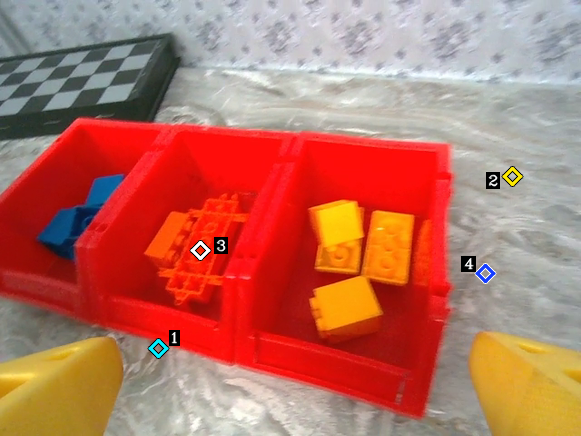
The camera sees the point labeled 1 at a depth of 28.1 cm.
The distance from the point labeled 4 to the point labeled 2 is 11.3 cm.
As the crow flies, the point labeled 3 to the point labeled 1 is 8.5 cm.
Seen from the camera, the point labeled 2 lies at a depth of 33.3 cm.
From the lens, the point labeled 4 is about 27.8 cm away.
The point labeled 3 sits 30.9 cm from the camera.
